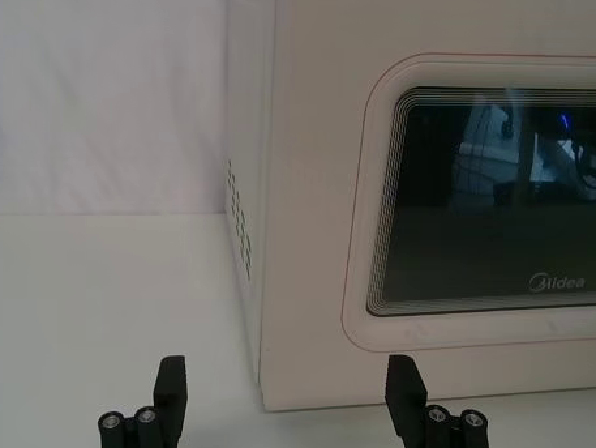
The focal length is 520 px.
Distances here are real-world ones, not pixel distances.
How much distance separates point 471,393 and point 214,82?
0.359m

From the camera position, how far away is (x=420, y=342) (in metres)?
0.295

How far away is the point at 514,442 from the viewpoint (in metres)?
0.302

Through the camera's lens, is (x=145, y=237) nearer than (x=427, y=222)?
No

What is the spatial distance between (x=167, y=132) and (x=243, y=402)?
304 millimetres

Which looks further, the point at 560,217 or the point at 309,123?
the point at 560,217

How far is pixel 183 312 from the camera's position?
407 millimetres

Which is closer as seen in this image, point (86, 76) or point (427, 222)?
point (427, 222)

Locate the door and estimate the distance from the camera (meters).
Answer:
(526,209), 0.278 meters

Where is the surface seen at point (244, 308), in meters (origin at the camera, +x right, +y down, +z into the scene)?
(-0.039, 0.060, 0.373)

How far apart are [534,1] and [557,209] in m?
0.112

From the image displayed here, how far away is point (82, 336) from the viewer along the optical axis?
0.369m

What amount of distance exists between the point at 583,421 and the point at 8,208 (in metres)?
0.537

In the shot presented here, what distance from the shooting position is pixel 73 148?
1.695ft

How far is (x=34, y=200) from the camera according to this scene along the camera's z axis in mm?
534

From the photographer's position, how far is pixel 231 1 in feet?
1.458

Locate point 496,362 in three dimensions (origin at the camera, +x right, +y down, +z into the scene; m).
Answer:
(0.114, 0.080, 0.313)

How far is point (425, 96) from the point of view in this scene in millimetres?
232
